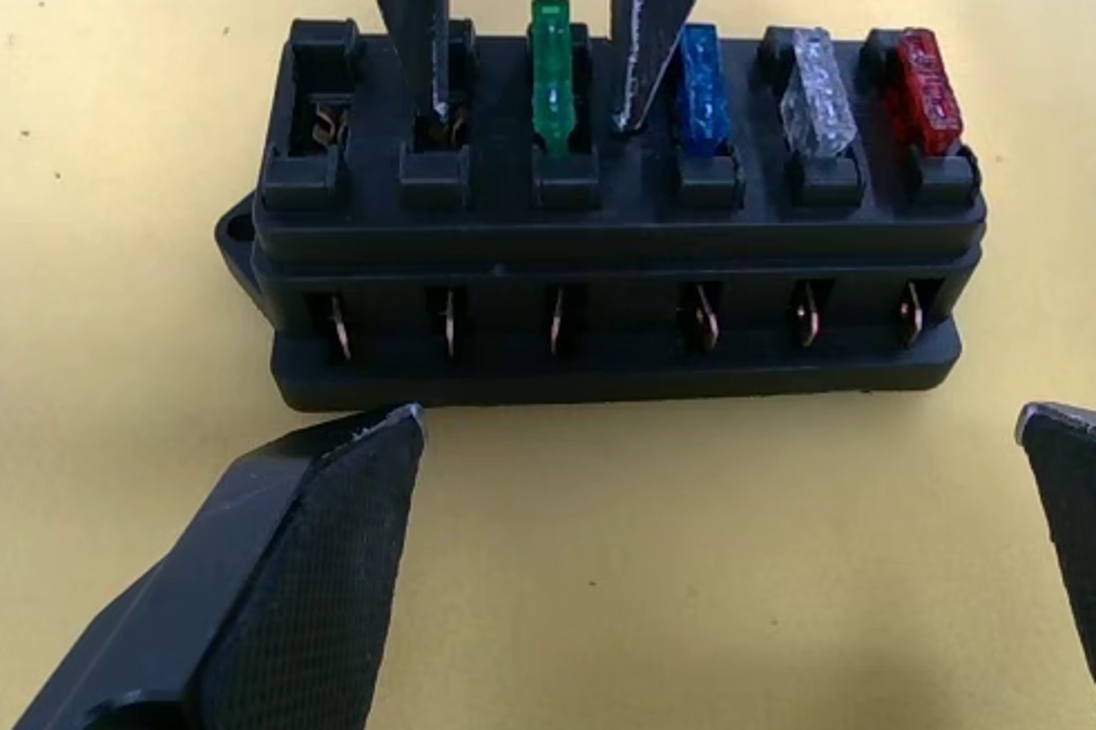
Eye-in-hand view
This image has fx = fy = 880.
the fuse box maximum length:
10.3cm
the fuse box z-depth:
10.9cm
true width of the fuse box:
4.9cm
